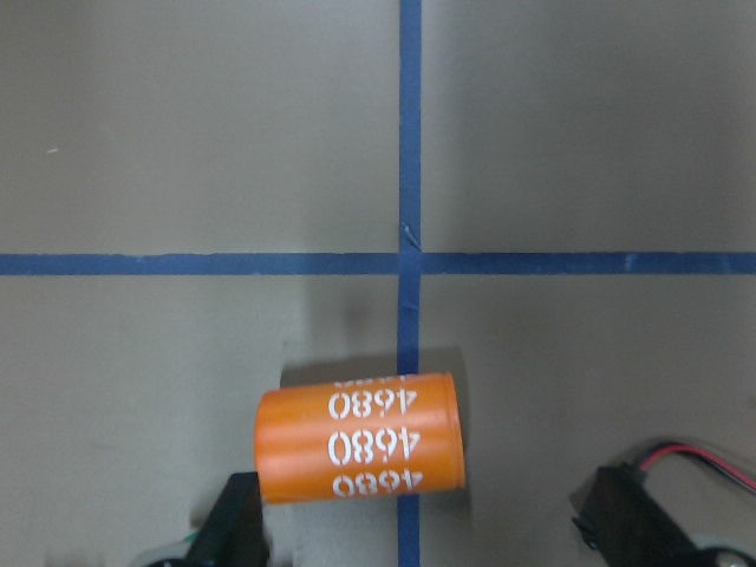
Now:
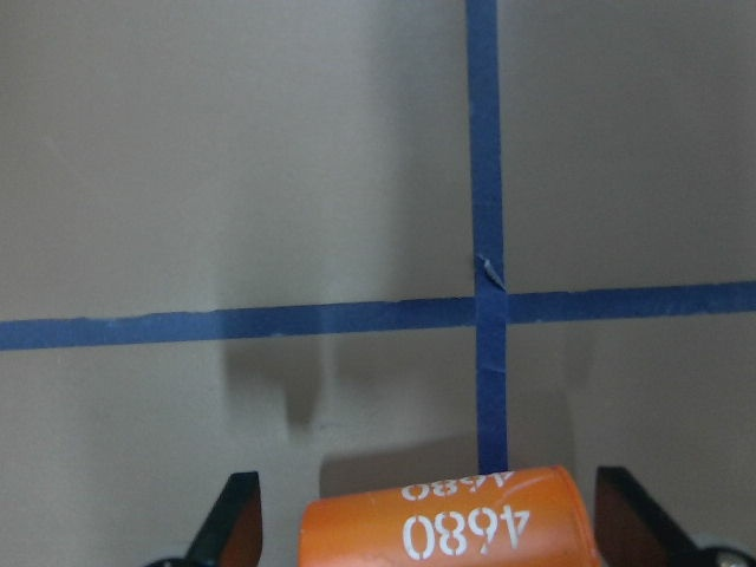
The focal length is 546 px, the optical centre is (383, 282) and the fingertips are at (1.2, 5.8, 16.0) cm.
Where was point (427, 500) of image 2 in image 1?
[350, 387]
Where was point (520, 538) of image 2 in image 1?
[407, 408]
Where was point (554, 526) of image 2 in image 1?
[434, 407]
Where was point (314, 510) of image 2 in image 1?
[270, 395]
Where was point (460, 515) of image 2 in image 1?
[369, 394]
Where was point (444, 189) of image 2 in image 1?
[380, 175]
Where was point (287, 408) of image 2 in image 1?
[260, 328]
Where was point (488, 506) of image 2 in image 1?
[390, 390]
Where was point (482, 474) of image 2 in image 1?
[392, 375]
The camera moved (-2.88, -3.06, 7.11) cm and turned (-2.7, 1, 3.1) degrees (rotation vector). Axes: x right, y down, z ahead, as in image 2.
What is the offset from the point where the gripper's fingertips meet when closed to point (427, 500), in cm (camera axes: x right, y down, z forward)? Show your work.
Same point in image 1: (350, 387)
Lens distortion: small
With the camera's turn undone = (350, 387) rotated by (2.7, -1, -3.1) degrees = (346, 363)
Disparity in y = 363 - 500 = -137 px
Pixels from centre = 363 - 282 = 81 px
Depth = (focal length * move down - pixels from centre * move ahead) / disparity = (546 * (-3.06) - 81 * 7.11) / (-137) = (-1670.76 - 575.91) / (-137) = -2246.67 / (-137) = 16.4 cm
Right of the camera = (x - centre x) * depth / focal length = (427 - 383) * 16.4 / 546 = 1.3 cm
Down from the camera = (y - centre y) * depth / focal length = (500 - 282) * 16.4 / 546 = 6.5 cm
Offset = (right, down, depth) - fingertips = (1.3, 6.5, 16.4) - (1.2, 5.8, 16.0) = (0.1, 0.7, 0.4) cm
Between the fingers? yes
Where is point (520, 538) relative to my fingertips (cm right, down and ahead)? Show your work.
Same point in image 1: (407, 408)
Lens distortion: small
With the camera's turn undone = (407, 408) rotated by (2.7, -1, -3.1) degrees = (403, 380)
Disparity in y = 380 - 538 = -158 px
Pixels from centre = 380 - 282 = 98 px
Depth = (focal length * move down - pixels from centre * move ahead) / disparity = (546 * (-3.06) - 98 * 7.11) / (-158) = (-1670.76 - 696.78) / (-158) = -2367.54 / (-158) = 15.0 cm
Right of the camera = (x - centre x) * depth / focal length = (520 - 383) * 15.0 / 546 = 3.8 cm
Down from the camera = (y - centre y) * depth / focal length = (538 - 282) * 15.0 / 546 = 7.0 cm
Offset = (right, down, depth) - fingertips = (3.8, 7.0, 15.0) - (1.2, 5.8, 16.0) = (2.6, 1.2, -1.0) cm
Between the fingers? maybe
